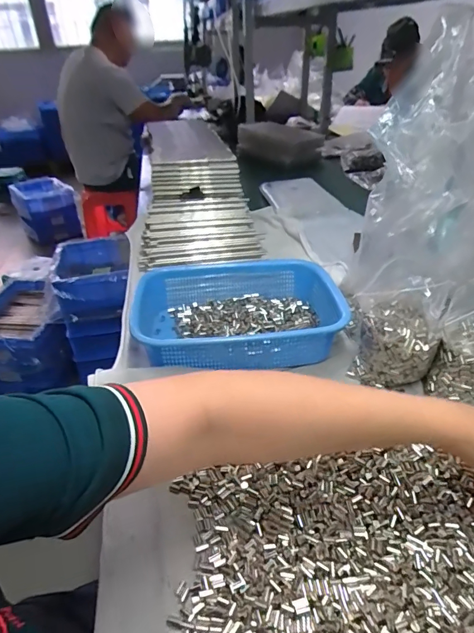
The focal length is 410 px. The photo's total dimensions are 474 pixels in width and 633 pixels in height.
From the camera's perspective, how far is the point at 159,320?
645 mm

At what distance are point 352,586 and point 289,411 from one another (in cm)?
15.0

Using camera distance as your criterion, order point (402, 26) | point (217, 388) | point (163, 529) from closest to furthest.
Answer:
1. point (217, 388)
2. point (163, 529)
3. point (402, 26)

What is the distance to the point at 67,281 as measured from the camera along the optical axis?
1165mm

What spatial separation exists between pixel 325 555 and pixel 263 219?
0.723 metres

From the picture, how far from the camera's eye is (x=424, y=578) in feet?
1.083

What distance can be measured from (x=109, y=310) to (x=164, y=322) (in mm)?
658

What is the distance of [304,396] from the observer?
320mm

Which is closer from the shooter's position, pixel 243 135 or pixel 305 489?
pixel 305 489

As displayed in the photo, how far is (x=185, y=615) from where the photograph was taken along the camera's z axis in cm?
31.8

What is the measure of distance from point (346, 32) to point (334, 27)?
0.167 feet

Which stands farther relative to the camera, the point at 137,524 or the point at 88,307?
the point at 88,307

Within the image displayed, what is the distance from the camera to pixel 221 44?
2.498 metres

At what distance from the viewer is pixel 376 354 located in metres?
0.503

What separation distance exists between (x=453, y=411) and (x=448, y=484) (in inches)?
4.65

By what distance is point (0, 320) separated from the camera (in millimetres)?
1349

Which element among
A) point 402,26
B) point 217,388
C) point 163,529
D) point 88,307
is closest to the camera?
point 217,388

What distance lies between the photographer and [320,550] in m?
0.352

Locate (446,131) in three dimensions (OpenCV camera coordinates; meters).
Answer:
(0.246, -0.216, 0.486)

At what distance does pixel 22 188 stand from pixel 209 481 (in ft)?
6.991

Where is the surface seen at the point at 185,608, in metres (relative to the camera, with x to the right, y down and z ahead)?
(-0.040, 0.226, 0.322)

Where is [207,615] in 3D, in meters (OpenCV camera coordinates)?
(-0.023, 0.228, 0.316)

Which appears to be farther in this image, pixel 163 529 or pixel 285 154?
pixel 285 154
